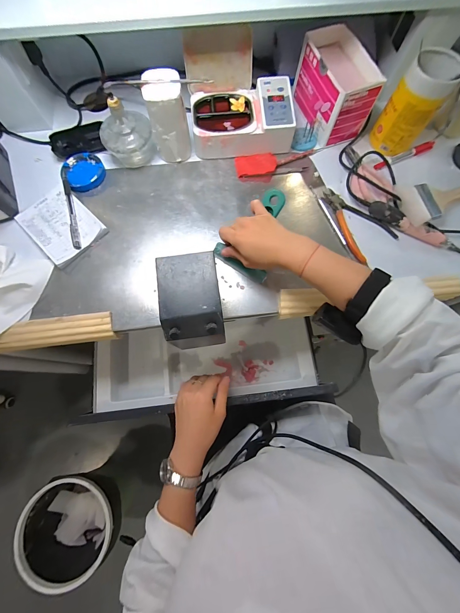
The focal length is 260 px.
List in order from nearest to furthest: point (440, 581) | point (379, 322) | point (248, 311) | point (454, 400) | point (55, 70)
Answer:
point (440, 581), point (454, 400), point (379, 322), point (248, 311), point (55, 70)

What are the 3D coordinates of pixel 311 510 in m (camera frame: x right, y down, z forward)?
(0.078, 0.197, 0.248)

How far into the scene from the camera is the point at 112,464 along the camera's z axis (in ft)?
3.462

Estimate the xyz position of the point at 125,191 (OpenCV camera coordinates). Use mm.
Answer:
(-196, -216, 481)

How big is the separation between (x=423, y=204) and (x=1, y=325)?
28.50 inches

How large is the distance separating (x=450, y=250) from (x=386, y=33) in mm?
435

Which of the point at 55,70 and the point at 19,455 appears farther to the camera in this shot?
the point at 19,455

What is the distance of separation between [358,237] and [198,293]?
336 mm

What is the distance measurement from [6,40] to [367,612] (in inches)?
32.56

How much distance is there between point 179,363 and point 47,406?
96.6 centimetres

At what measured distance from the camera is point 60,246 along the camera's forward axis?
441 millimetres

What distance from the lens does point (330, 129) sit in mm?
474

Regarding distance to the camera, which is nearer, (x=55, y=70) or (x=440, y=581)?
(x=440, y=581)

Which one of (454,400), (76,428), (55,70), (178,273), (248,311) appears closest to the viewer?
(454,400)

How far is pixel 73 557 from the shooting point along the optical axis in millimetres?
839

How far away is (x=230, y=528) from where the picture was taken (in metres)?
0.266

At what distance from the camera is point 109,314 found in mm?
416

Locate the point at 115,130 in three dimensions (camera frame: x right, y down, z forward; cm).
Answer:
(-20.0, -30.7, 44.8)

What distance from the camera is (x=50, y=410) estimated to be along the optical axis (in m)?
1.149

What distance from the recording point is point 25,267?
431 mm

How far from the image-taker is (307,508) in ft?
0.826

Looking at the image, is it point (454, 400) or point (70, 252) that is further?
point (70, 252)

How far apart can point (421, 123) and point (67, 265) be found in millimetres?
660
